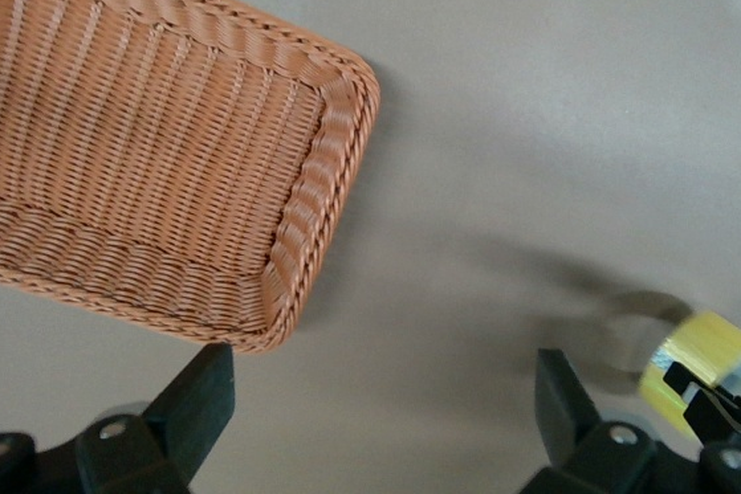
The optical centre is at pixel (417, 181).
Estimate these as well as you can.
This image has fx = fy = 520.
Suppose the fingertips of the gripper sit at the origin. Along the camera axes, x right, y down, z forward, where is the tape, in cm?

(26.5, 8.0, 28.0)

